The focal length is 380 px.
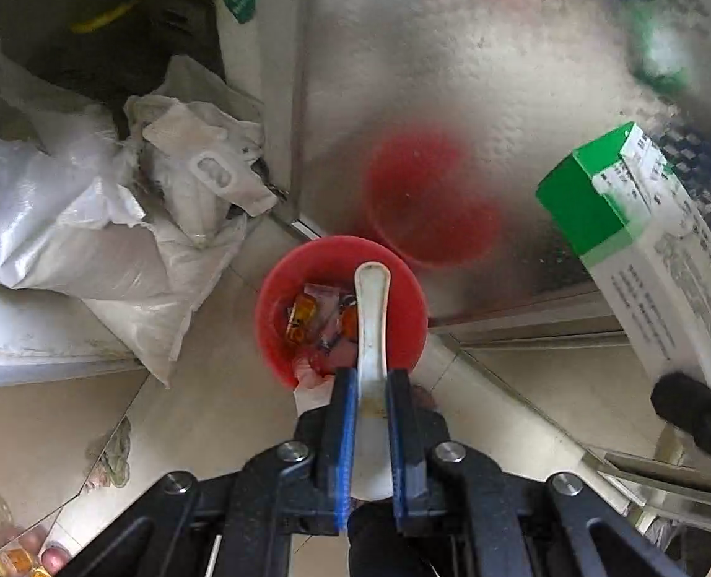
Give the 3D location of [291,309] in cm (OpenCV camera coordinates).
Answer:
(-10.9, 3.7, 63.7)

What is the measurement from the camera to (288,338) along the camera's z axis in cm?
60.7

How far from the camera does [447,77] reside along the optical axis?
19.4 centimetres

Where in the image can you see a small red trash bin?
[277, 315]

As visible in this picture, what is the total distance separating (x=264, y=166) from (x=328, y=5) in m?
0.317

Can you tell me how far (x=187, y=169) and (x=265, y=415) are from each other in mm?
449

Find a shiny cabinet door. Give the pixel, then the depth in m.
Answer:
(519,80), 0.161 m

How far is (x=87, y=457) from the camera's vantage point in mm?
502

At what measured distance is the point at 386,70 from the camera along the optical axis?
220 millimetres

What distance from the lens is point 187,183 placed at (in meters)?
0.455

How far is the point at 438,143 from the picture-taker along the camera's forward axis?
25.6 cm

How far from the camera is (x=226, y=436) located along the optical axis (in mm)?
640

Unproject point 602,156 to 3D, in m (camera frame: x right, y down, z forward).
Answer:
(0.078, -0.041, 0.096)

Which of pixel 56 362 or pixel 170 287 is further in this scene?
pixel 170 287

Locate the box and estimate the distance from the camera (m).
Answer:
[655,259], 0.087 m

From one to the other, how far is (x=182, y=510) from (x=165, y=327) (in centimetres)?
53.3

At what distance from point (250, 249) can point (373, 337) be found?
605 millimetres

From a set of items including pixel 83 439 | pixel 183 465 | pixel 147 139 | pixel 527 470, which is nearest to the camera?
pixel 147 139

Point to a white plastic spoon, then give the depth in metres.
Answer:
(371,315), 0.133 metres

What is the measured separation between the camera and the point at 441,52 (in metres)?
0.179

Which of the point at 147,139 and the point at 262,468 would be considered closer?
the point at 262,468
